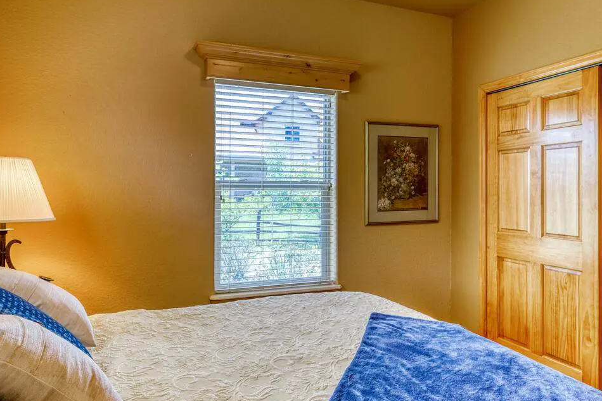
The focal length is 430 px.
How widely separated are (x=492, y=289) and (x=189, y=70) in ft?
8.83

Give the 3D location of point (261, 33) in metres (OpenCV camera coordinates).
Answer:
(-0.27, -1.17, 3.02)

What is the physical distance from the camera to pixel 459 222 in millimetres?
3504

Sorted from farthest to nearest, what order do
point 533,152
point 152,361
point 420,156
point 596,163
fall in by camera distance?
point 420,156
point 533,152
point 596,163
point 152,361

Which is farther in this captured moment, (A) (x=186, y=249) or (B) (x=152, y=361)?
(A) (x=186, y=249)

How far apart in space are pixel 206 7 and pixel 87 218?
154 cm

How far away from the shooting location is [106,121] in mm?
2709

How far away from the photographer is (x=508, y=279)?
3085mm

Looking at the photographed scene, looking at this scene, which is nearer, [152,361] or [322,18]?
[152,361]

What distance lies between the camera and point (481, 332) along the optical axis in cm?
329

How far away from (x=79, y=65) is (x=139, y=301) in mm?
1462

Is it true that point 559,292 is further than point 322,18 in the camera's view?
No

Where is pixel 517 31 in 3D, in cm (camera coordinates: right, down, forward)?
(156, -122, 293)

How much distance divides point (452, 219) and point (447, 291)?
61 centimetres

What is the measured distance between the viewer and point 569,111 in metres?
2.58

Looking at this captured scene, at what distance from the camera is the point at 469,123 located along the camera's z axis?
3.38 meters

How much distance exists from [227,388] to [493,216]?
2.56m

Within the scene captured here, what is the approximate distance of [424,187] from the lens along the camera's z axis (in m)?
3.49

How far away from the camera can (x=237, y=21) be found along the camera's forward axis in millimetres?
2957

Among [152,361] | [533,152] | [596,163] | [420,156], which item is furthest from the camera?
[420,156]

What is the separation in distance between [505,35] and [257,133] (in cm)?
196

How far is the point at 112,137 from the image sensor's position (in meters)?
2.72

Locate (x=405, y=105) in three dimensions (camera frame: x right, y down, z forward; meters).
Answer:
(0.86, -0.78, 3.42)
